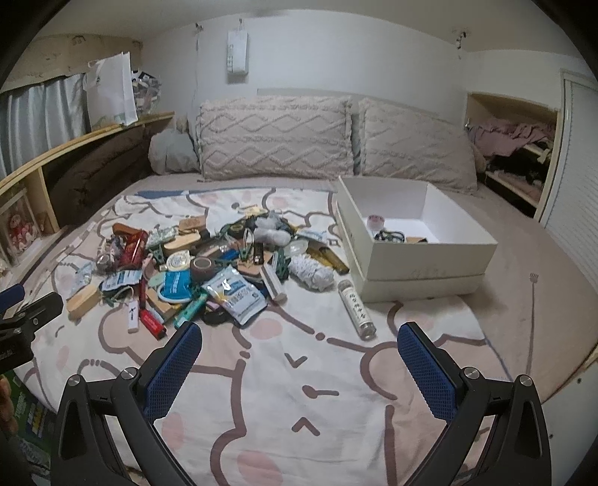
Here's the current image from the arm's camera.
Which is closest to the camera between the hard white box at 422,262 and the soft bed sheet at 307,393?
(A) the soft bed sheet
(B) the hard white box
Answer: (A) the soft bed sheet
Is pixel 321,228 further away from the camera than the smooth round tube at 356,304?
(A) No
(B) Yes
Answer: (B) Yes
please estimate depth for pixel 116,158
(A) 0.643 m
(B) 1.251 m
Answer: (A) 0.643 m
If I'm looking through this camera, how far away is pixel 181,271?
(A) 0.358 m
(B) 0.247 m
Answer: (A) 0.358 m
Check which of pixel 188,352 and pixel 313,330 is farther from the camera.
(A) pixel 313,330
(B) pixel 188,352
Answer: (A) pixel 313,330
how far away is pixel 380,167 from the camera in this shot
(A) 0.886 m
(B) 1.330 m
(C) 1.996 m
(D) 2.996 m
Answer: (A) 0.886 m
